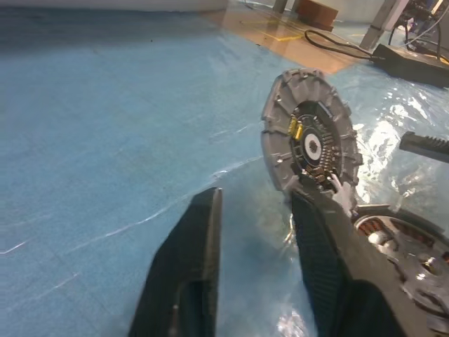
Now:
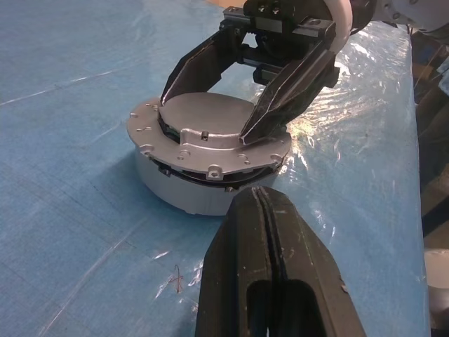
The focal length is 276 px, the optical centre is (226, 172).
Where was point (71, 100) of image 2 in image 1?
[234, 198]
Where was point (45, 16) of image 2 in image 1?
[171, 82]
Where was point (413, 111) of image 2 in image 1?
out of view
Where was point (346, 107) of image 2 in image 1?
out of view
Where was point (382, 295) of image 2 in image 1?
out of view
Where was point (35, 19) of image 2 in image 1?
[163, 86]
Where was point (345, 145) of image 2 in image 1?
out of view
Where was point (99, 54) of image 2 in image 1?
[235, 132]
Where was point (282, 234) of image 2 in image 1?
on the gripper
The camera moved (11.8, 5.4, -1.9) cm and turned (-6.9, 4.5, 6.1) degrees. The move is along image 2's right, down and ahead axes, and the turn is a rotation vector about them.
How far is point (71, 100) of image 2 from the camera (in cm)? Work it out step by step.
In image 1: (234, 198)
Lens distortion: small
Without the rotation = (234, 198) rotated by (6.9, -4.5, -6.1) degrees = (213, 165)
Disparity in x = 213 − 71 = 142 px
Pixels from centre = 213 − 226 = -13 px
Depth = (focal length × move right − pixels from centre × move ahead) / disparity = (276 × 11.8 − (-13) × (-1.9)) / 142 = (3256.8 − 24.7) / 142 = 3232.1 / 142 = 22.8 cm
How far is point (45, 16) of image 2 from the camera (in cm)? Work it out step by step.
In image 1: (171, 82)
Lens distortion: too large to triangulate
Estimated depth ≈ 33.1 cm
